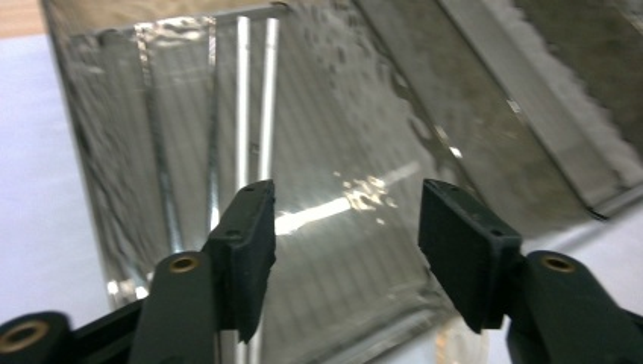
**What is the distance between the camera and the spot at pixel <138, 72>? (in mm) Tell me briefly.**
Looks like 230 mm.

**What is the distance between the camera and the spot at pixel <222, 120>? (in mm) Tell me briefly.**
Looks like 226 mm.

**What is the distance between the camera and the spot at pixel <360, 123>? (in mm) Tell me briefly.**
Looks like 230 mm.

